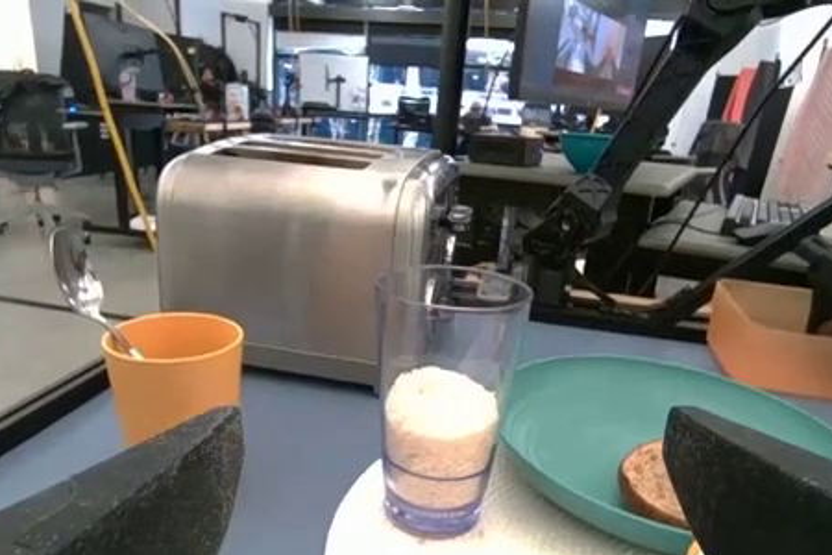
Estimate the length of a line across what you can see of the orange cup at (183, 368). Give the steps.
Real size ~ 7.7 cm
Edge pixels: (110, 387), (241, 354)
Apparent size = sqrt((241 - 110)**2 + (387 - 354)**2) = 135 px
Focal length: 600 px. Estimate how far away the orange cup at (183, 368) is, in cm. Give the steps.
Depth = focal length * real size / apparent size = 600 * 7.7 / 135 = 34.2 cm
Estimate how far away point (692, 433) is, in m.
0.10
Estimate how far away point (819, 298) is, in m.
0.65
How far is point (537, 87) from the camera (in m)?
1.00
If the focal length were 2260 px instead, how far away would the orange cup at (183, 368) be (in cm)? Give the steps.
Depth = focal length * real size / apparent size = 2260 * 7.7 / 135 = 128.9 cm
